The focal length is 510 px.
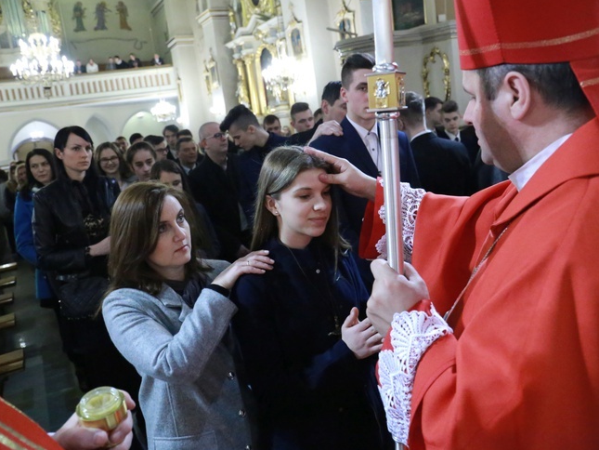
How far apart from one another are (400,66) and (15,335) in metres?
6.15

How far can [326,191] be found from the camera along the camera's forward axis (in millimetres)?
1770

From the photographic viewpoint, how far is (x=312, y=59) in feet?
33.2

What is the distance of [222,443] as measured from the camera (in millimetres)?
1601

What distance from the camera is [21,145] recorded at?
785 inches

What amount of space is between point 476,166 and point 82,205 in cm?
278

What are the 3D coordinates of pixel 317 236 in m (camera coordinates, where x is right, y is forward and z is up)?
(0.06, 1.78, -0.04)

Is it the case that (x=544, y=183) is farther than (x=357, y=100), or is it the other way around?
(x=357, y=100)

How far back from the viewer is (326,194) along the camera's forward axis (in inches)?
69.6

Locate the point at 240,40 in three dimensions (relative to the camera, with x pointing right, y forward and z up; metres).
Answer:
(-1.68, 14.35, 5.22)

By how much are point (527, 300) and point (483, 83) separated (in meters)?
0.45

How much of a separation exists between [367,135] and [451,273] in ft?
5.06

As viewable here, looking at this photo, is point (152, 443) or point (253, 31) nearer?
point (152, 443)

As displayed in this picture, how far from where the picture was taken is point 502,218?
1070 mm

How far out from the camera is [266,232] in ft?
5.94

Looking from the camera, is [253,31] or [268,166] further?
[253,31]

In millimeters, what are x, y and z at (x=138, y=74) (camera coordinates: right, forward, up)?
(-6104, 19236, 5697)

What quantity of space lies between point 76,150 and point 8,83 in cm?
1755

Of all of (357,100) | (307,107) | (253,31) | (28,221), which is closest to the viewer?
(357,100)

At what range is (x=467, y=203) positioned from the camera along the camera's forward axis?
1.44 m

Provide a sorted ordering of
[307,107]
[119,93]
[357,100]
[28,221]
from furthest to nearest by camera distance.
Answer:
[119,93]
[307,107]
[28,221]
[357,100]

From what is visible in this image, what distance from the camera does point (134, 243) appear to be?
1694 mm

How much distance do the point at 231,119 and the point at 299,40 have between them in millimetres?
7061
